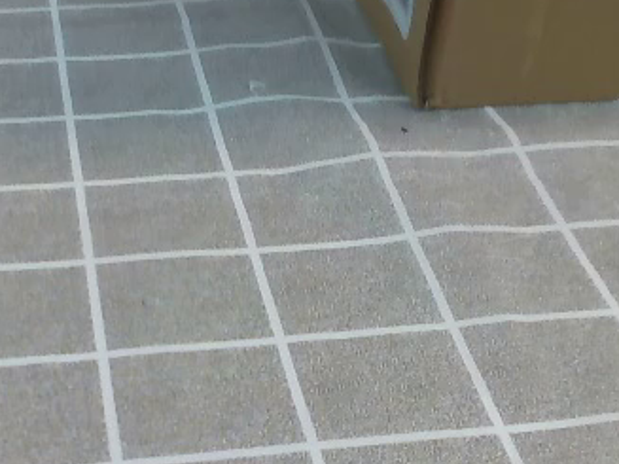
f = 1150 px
**Question:** Please compare the point at (116, 417) and the point at (209, 275) and say which is nearer to the camera.
**Answer:** the point at (116, 417)

**Question:** What distance is the point at (495, 220) from the camera at in centimeters? No need to be exact. Say it as you would aloud.
**Answer:** thirty-six centimetres

**Question:** Checking: how far is the point at (105, 173) from my camera right now in centimeters? No need to be exact. Say it as you would aloud.
**Answer:** thirty-seven centimetres

**Question:** What depth does the camera see the point at (57, 302) at in centimeters? No need to be exact. Say it as you would aloud.
**Answer:** thirty-two centimetres

